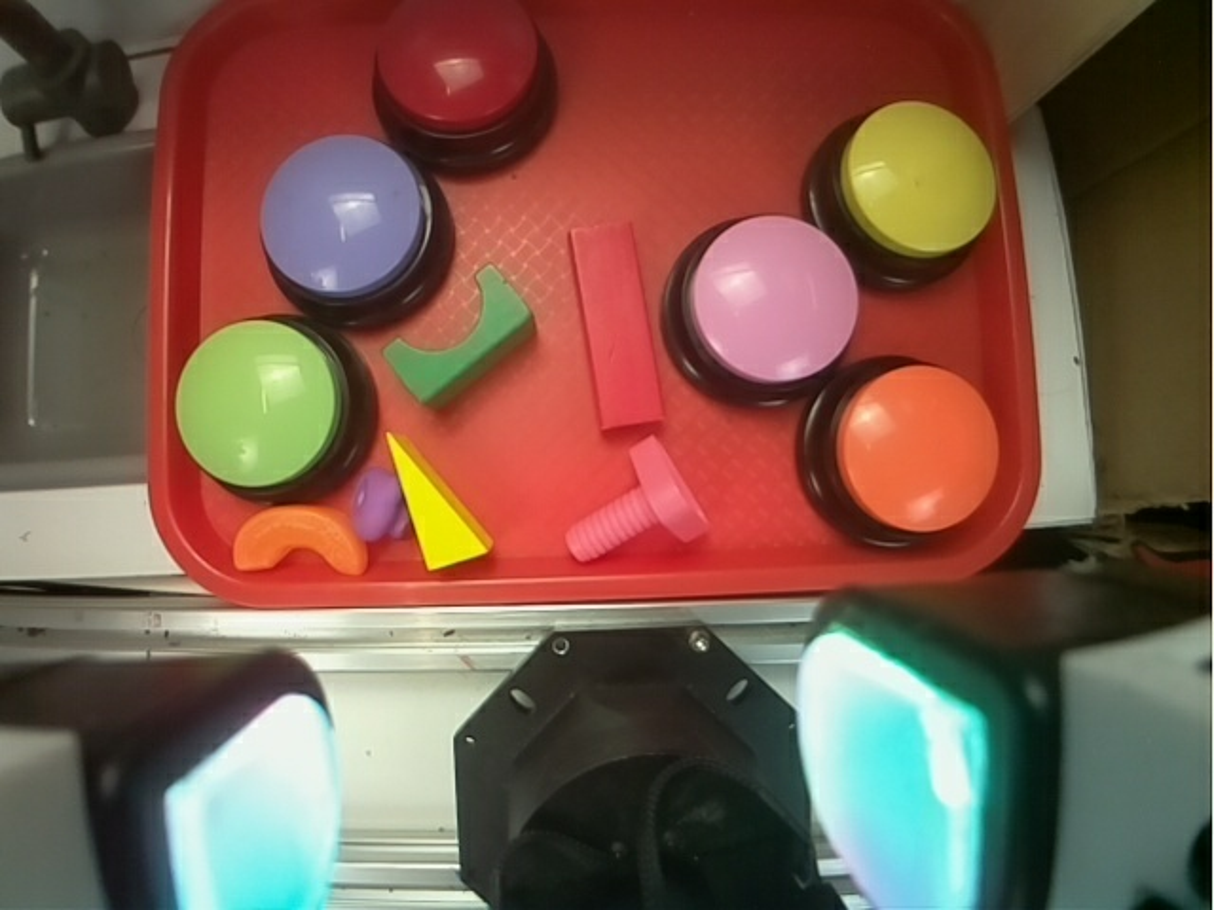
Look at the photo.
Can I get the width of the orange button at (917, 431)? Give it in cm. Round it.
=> 7 cm.
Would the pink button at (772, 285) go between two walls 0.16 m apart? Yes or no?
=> Yes.
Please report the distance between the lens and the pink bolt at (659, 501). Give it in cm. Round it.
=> 25 cm.
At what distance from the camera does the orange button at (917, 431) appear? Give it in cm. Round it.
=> 26 cm.
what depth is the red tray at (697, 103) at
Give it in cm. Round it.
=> 30 cm.
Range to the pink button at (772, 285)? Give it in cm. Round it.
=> 26 cm.
